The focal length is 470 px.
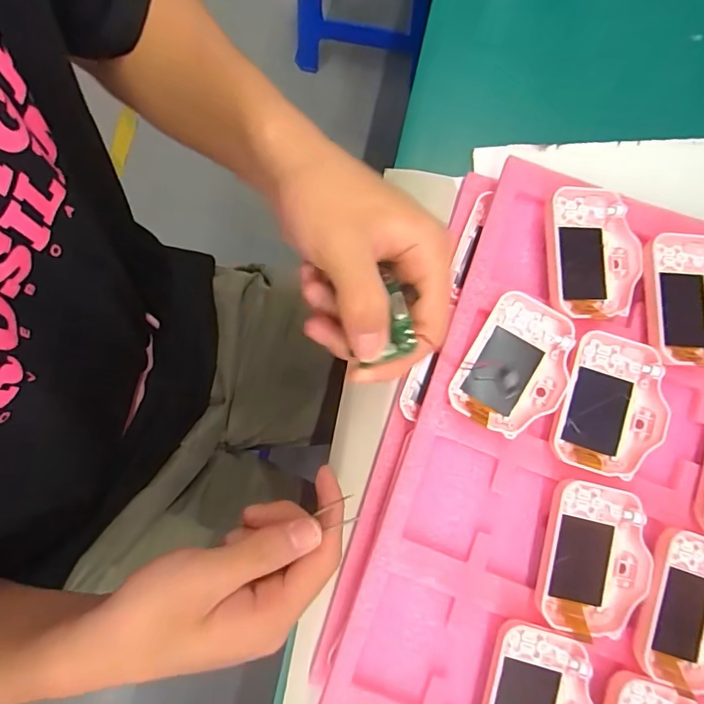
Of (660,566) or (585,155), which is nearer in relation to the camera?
(660,566)

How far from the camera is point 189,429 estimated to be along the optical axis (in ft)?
1.443

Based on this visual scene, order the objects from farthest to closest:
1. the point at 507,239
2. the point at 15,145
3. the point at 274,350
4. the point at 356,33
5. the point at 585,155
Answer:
the point at 356,33
the point at 274,350
the point at 585,155
the point at 507,239
the point at 15,145

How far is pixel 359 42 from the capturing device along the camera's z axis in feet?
3.423

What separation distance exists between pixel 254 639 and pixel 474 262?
0.826 feet

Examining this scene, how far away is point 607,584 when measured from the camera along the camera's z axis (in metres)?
0.283

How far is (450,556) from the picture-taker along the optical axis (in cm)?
29.1

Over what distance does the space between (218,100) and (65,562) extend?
0.369 m

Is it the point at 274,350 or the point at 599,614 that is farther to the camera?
the point at 274,350

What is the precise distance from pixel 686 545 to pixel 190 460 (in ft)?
1.244

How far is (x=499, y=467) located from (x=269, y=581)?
152mm

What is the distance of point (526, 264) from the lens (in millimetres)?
319

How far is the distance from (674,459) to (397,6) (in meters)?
1.329

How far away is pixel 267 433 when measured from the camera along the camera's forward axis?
55.1 centimetres

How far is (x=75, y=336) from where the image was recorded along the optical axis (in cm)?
30.8

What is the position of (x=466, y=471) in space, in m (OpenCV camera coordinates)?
(0.073, 0.076, 0.300)

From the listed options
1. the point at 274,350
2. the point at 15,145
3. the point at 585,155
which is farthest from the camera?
the point at 274,350

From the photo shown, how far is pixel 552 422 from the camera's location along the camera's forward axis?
29.7cm

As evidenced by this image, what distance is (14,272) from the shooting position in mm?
242

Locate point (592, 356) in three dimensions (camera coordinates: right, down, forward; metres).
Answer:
(0.151, 0.003, 0.298)

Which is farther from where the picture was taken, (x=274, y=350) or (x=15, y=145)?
(x=274, y=350)

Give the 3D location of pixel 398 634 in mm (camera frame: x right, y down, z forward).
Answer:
(28, 172, 288)

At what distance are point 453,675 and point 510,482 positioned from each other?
11.9 centimetres
